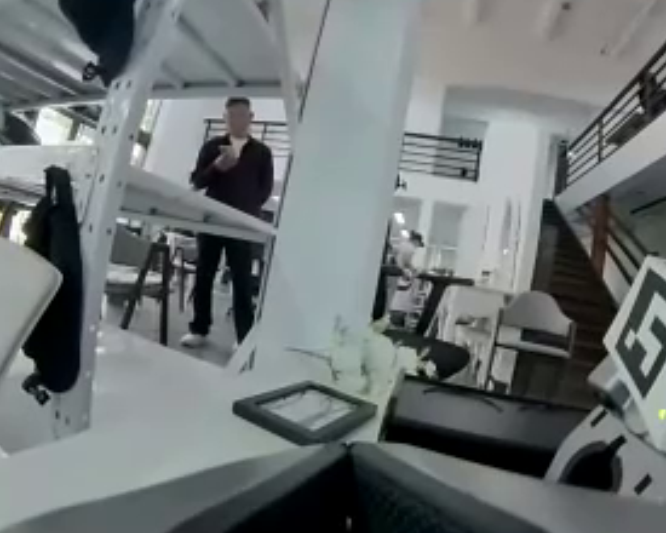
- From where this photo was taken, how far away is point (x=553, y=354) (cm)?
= 205.5
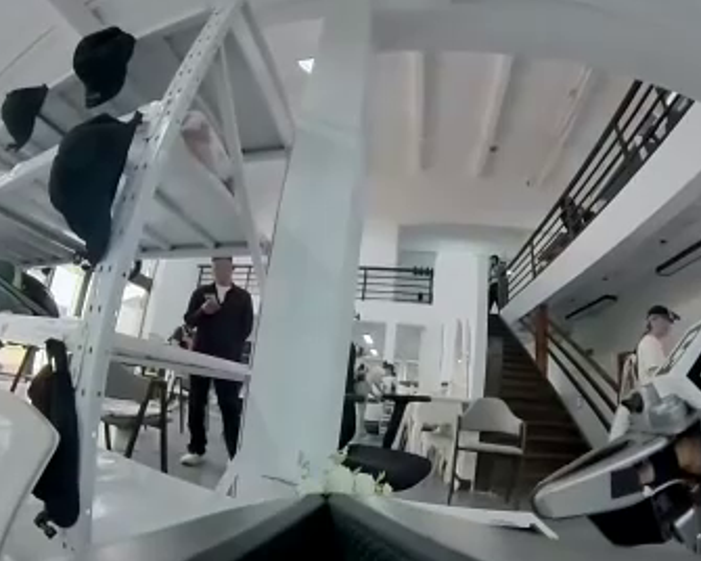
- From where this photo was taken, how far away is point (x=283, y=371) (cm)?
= 76.0
